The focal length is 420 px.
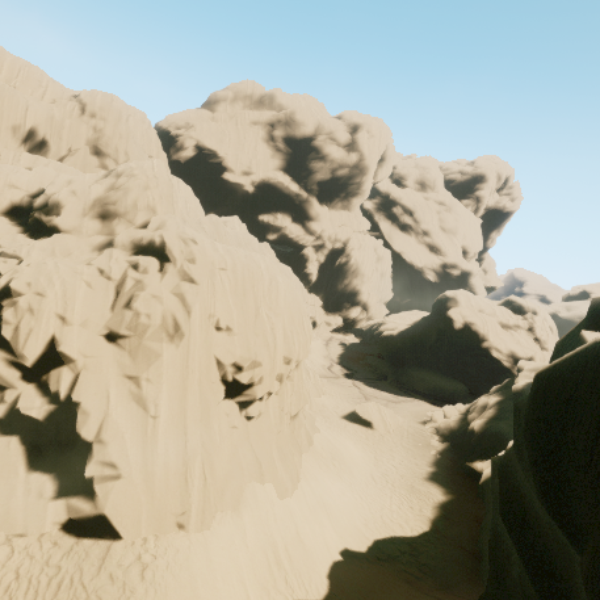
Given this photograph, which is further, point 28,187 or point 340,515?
point 28,187

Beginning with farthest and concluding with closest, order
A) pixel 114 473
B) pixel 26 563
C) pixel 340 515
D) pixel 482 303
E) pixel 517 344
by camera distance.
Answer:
pixel 482 303
pixel 517 344
pixel 340 515
pixel 114 473
pixel 26 563

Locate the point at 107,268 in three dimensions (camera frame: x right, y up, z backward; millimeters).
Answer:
(-8822, 1459, -19043)

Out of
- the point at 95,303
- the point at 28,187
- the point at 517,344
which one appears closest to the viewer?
the point at 95,303

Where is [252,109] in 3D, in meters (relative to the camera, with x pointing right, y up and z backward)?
(-8.59, 34.46, -75.06)

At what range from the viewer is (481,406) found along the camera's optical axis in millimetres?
31492

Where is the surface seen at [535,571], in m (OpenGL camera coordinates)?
(2.27, -2.63, -4.15)

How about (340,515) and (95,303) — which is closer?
(95,303)

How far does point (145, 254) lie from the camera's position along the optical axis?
20508mm

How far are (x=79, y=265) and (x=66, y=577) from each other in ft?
43.0

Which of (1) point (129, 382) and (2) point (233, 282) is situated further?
(2) point (233, 282)

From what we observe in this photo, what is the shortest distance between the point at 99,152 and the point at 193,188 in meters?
23.1

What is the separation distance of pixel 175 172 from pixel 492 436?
5613 centimetres

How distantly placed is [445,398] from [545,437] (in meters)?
44.1

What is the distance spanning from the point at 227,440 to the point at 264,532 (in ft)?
12.3

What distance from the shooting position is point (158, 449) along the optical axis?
44.8ft

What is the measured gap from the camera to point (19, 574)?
10261 millimetres

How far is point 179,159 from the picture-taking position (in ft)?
205

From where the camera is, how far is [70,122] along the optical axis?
4001 centimetres

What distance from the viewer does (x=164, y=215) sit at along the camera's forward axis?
2321 cm

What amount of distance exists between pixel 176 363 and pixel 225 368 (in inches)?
111

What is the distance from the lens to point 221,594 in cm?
1156

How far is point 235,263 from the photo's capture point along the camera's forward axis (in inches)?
815
